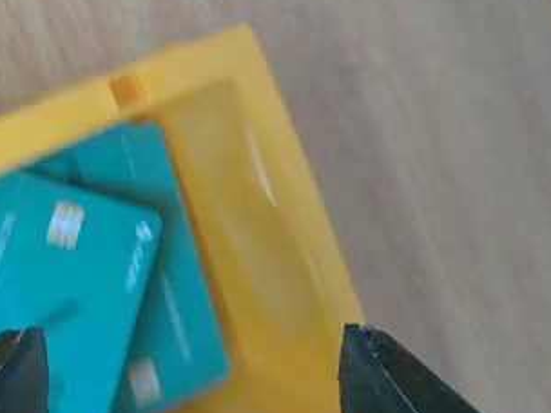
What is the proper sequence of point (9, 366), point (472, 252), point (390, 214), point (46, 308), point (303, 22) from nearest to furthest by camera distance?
1. point (9, 366)
2. point (46, 308)
3. point (303, 22)
4. point (390, 214)
5. point (472, 252)

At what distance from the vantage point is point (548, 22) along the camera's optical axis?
322 millimetres

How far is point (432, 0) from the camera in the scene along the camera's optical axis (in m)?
0.29

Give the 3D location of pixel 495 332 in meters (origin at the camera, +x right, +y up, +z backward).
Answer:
(0.091, -0.051, -0.320)

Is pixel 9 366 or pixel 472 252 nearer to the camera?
pixel 9 366

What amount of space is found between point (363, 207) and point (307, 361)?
0.321 feet

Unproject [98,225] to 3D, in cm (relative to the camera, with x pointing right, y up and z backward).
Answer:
(-5.2, -0.6, -20.7)

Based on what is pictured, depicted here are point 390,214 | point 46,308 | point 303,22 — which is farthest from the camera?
point 390,214

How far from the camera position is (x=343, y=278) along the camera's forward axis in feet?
0.59

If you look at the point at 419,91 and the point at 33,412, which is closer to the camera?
the point at 33,412

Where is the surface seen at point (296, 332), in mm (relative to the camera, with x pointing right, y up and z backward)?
(5, -33, -196)

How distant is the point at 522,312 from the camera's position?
326mm

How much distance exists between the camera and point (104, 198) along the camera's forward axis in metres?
0.21

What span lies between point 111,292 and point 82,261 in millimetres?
12

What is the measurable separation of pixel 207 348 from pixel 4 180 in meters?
0.08

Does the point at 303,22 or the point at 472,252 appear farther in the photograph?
the point at 472,252

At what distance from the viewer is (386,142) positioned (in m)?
0.28

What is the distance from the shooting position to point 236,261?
0.691ft

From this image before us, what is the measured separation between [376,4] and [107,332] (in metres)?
0.16

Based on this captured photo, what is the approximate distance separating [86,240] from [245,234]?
4.8 centimetres

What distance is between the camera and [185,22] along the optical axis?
9.38 inches

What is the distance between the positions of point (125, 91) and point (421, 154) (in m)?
0.17

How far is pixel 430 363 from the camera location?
303 millimetres
